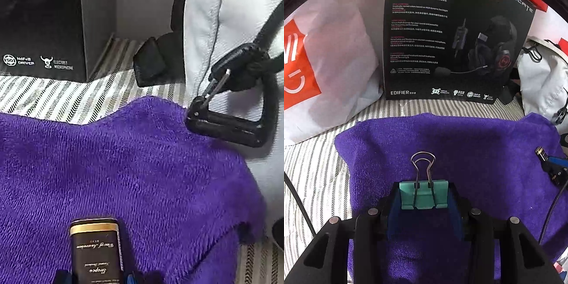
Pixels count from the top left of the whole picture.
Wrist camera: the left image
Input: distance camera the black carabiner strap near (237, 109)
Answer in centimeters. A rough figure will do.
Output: Estimated at 10 centimeters.
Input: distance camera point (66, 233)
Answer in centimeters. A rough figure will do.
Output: Estimated at 13 centimeters.
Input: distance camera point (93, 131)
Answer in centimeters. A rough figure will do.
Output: Estimated at 13 centimeters.
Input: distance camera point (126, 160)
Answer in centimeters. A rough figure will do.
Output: Estimated at 13 centimeters.
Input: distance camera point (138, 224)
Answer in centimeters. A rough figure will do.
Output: Estimated at 13 centimeters.
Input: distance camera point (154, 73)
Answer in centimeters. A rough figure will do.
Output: Estimated at 22 centimeters.
